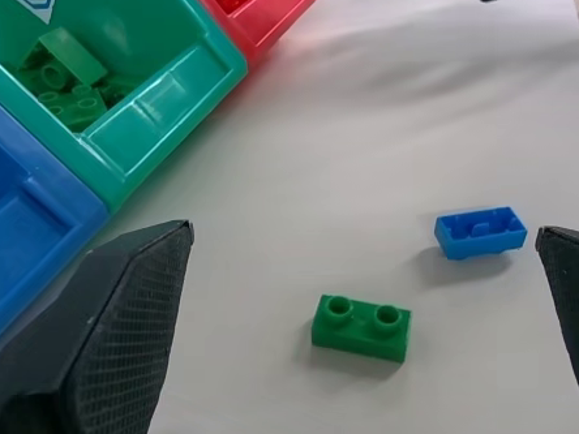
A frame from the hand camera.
Which way should the camera pan to bring the blue block near (484,232) to the middle of the frame: right or left?
[A] left
[B] right
[B]
Trimming a strip off just one side edge, which side, left or right, would you crop to cut out the small green block near (56,54) but keep the blue block near (484,232)?
[A] left
[B] right
[A]
